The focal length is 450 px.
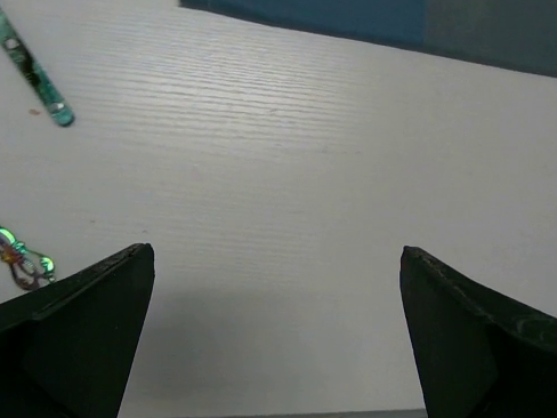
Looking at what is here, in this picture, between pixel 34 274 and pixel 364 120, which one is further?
pixel 364 120

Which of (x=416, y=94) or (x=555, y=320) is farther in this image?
(x=416, y=94)

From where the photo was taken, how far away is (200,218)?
1.055 feet

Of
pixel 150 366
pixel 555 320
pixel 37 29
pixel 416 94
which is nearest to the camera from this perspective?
pixel 555 320

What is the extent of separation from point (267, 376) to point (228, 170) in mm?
157

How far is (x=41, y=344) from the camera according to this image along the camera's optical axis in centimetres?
8.6

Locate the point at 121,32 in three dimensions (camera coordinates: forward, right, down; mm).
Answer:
(302, -106, -119)

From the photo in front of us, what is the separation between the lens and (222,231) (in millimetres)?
325

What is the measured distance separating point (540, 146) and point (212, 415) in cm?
34.6

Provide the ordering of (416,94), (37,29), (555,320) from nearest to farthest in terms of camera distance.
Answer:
1. (555,320)
2. (37,29)
3. (416,94)

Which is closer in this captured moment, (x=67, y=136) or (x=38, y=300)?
(x=38, y=300)

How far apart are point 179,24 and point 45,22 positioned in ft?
0.28

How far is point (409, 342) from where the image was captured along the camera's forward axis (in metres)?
0.36

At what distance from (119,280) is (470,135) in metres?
0.32

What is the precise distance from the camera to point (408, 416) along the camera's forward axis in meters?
0.37

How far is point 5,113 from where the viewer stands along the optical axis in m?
0.29

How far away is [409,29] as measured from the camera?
1.130 feet

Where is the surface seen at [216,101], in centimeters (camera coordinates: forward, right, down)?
(31.8, -4.4, -7.6)

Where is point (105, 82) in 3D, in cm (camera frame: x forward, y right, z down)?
(30.2, -11.6, -8.5)

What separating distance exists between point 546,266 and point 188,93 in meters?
0.33

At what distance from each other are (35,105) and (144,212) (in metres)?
0.10

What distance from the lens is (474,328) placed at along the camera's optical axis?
0.283ft

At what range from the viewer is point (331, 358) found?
13.74 inches
